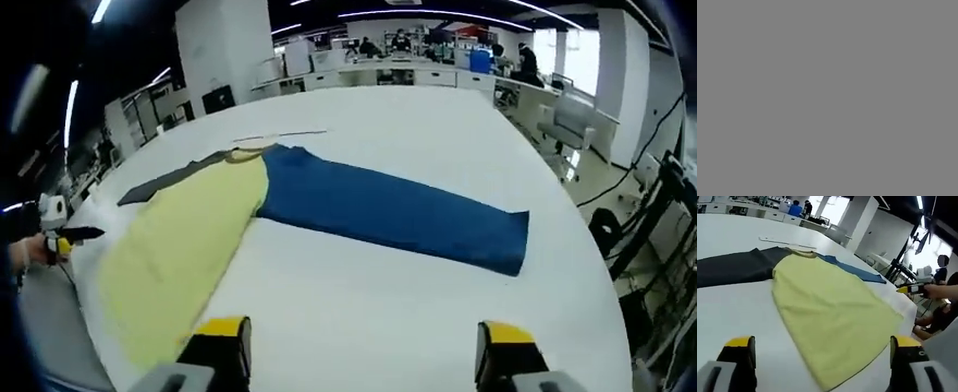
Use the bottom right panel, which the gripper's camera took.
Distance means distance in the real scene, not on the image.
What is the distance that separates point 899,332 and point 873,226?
539.1cm

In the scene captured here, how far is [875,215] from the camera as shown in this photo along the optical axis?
4257mm

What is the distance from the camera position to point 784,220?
194.9 cm

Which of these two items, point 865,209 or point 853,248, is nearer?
point 865,209

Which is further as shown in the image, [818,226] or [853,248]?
[853,248]

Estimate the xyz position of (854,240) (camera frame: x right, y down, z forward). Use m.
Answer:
(1.019, -1.935, 4.161)

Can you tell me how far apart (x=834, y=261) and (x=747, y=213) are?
4592mm

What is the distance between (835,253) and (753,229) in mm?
463

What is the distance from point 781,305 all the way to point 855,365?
156 millimetres

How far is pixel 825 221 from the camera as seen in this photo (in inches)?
153.41

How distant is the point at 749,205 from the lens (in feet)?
5.129

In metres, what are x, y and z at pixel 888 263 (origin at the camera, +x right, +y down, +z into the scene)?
(1.175, -0.566, 2.128)

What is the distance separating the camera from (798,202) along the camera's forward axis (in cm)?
328.0

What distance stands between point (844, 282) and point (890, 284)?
0.454 metres

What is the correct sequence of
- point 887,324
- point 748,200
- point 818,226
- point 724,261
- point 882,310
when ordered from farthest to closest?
1. point 748,200
2. point 818,226
3. point 882,310
4. point 887,324
5. point 724,261

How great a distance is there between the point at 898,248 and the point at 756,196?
6348 mm

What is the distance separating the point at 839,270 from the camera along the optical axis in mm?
455

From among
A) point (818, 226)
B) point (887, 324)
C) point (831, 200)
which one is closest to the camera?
point (887, 324)

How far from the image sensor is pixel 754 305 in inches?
6.83

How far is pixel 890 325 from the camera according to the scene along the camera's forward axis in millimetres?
305

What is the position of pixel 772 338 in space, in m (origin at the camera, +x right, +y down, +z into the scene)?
(-0.074, 0.061, 0.147)

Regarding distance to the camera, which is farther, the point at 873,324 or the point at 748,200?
the point at 748,200

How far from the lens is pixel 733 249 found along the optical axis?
0.861 feet
